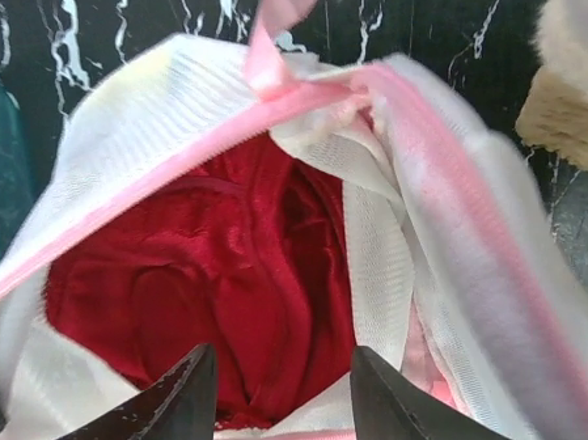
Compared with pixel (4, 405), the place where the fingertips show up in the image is higher.
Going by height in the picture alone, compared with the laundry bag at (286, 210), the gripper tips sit lower.
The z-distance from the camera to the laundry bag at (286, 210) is 23 cm.
